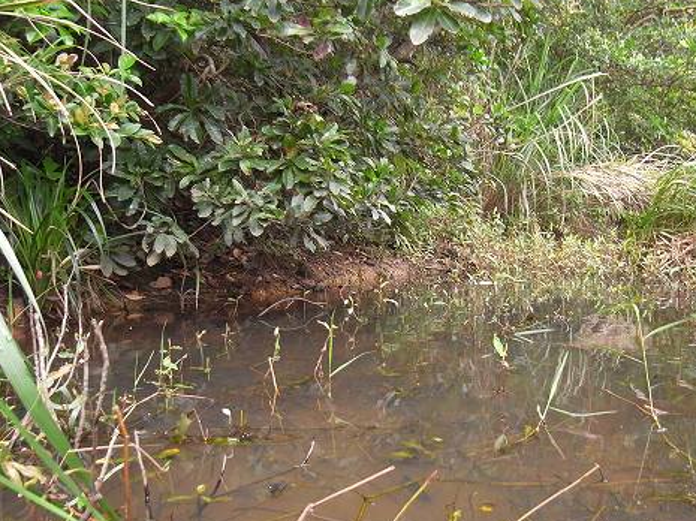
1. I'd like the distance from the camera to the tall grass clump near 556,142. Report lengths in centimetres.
Its depth is about 439.7 centimetres.
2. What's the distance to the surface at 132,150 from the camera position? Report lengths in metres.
The surface at 132,150 sits about 2.341 metres away.
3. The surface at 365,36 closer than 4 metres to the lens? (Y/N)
Y
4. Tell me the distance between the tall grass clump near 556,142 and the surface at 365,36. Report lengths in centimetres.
Roughly 196.9 centimetres in a straight line.
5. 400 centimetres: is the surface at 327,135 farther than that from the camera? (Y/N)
N
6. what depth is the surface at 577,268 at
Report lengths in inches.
Looks like 134.7 inches.
